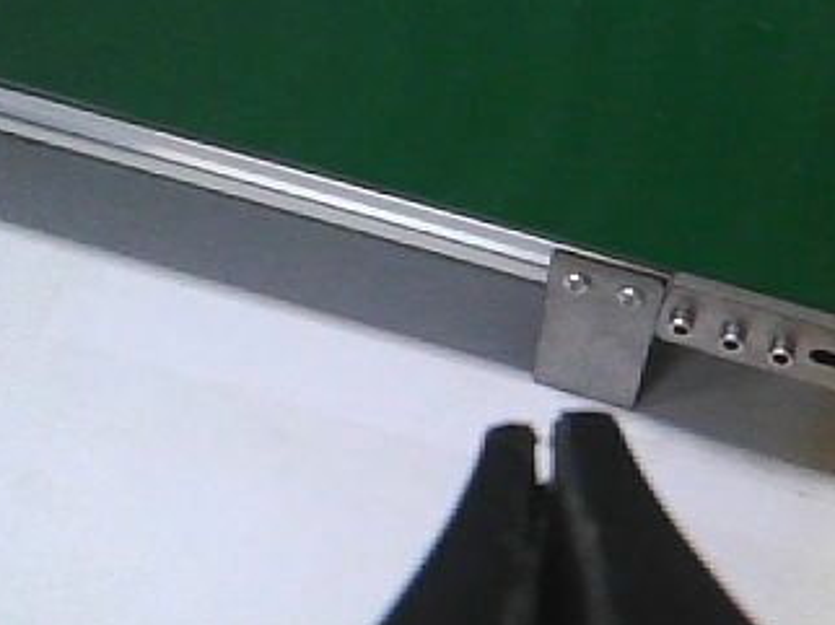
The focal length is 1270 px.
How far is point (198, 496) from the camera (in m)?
0.373
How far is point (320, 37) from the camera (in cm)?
39.7
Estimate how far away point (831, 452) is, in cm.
39.8
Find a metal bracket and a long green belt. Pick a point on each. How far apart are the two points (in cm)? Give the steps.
Metal bracket: pixel (597, 302), depth ≈ 36.3 cm
Long green belt: pixel (525, 81), depth ≈ 39.2 cm
Offset in the image plane ≈ 6.8 cm
Depth offset = 39.2 − 36.3 = 2.9 cm
Straight-line distance = √(offset in the image plane² + depth offset²) = √(6.8² + 2.9²) = 7.4 cm
